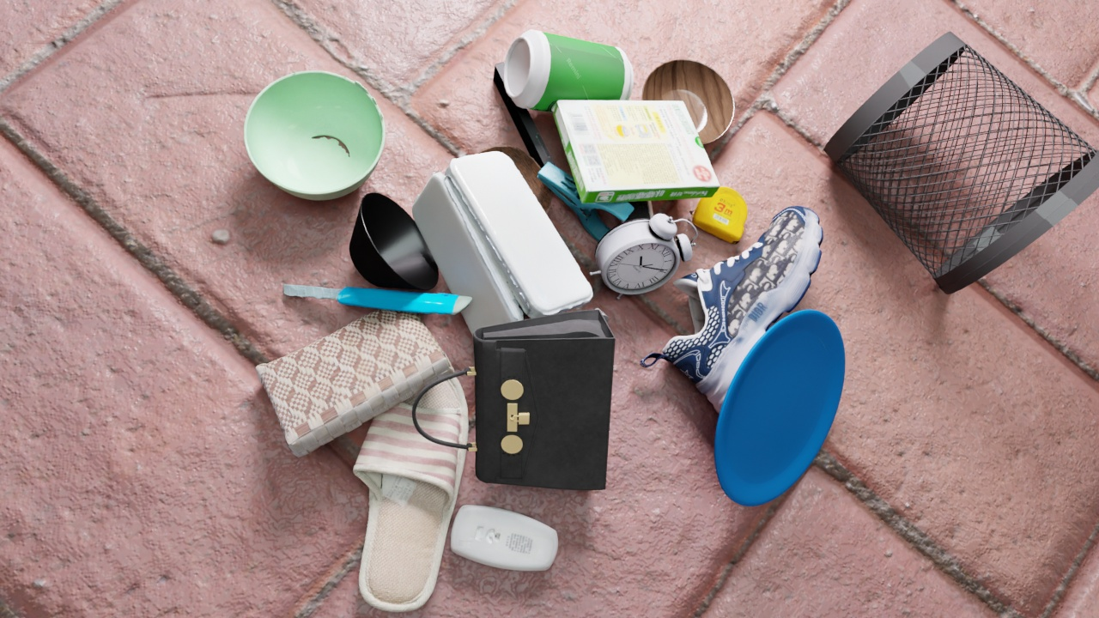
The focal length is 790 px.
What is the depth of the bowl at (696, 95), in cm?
99.5
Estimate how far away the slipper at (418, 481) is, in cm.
82.9
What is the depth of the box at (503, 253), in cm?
88.1
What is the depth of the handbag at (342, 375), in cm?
83.5
